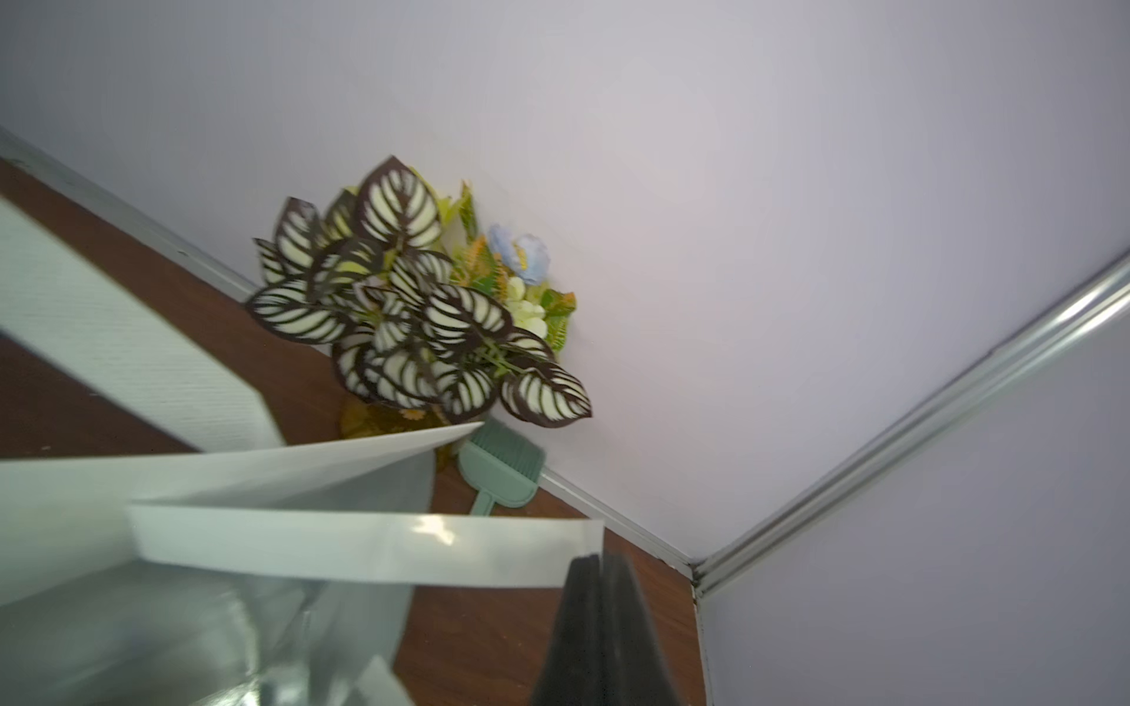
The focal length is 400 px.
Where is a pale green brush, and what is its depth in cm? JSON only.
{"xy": [500, 459], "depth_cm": 55.0}
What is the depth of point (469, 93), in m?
0.399
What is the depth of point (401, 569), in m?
0.104
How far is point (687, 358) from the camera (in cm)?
50.2
